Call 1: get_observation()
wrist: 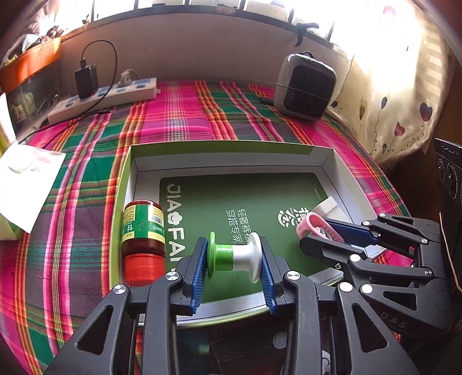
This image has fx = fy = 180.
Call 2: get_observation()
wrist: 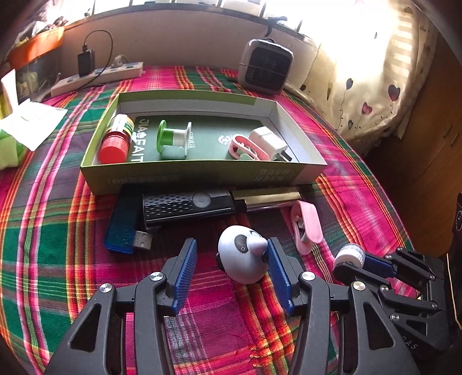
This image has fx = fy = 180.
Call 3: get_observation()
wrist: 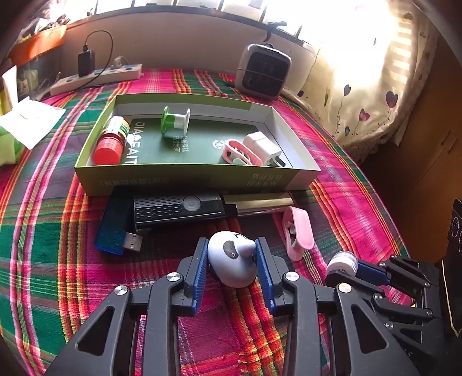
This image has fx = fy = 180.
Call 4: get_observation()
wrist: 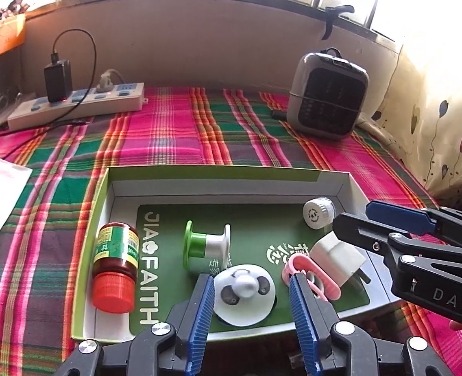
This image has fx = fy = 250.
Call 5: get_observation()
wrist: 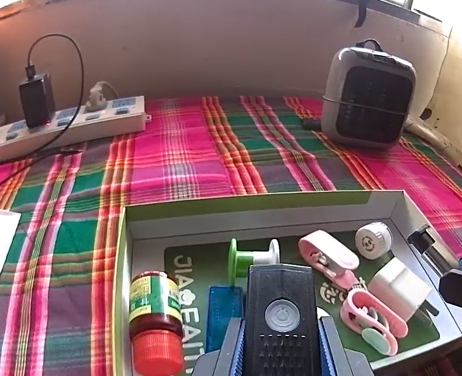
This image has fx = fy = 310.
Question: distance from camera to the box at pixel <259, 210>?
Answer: Approx. 24.4 centimetres

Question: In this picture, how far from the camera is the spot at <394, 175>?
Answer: Approx. 35.3 centimetres

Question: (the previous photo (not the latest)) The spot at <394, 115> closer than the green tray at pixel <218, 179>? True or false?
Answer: False

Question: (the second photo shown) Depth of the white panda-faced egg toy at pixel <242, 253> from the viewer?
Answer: Approx. 11.0 centimetres

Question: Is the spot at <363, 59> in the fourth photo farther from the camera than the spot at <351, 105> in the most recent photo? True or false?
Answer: True

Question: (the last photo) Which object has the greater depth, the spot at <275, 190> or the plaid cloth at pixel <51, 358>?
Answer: The spot at <275, 190>

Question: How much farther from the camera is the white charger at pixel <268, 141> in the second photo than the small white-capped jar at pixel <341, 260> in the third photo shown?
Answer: 8.2 centimetres

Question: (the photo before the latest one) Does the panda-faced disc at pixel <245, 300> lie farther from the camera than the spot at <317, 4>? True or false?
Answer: False

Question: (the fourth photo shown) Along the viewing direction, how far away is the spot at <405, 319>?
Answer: Approx. 15.9 centimetres

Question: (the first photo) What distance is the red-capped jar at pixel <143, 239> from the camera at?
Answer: Approx. 9.8 centimetres

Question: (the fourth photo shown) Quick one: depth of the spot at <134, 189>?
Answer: Approx. 21.9 centimetres

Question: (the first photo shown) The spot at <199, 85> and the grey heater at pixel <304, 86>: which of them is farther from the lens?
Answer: The spot at <199, 85>

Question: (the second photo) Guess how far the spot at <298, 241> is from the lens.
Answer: Approx. 14.3 centimetres

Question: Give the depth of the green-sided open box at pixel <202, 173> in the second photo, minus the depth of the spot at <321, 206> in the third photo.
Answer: -6.0 centimetres

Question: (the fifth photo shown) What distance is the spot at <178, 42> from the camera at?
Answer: Approx. 49.8 centimetres

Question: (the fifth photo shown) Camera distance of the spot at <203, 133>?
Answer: Approx. 39.9 centimetres

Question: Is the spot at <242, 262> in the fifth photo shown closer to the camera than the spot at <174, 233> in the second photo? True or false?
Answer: False

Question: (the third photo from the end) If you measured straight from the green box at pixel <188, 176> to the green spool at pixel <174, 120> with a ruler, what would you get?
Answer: Approx. 8.8 centimetres

